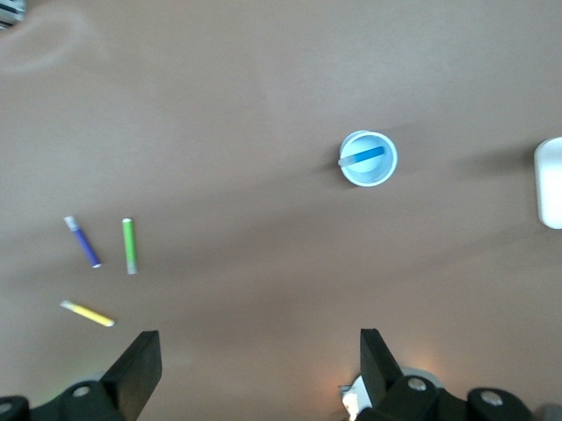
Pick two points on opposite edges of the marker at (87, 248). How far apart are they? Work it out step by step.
True span ≈ 13.3 cm
Edges: (68, 216), (98, 267)
Apparent span = √((98 − 68)² + (267 − 216)²) = 59 px
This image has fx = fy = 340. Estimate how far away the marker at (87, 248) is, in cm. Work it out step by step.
Distance = focal length × true span / apparent span = 340 × 13.3 / 59 = 76.6 cm
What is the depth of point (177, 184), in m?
0.715
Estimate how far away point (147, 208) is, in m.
0.738
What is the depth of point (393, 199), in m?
0.667
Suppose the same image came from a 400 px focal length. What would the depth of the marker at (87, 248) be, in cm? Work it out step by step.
Distance = focal length × true span / apparent span = 400 × 13.3 / 59 = 90.2 cm
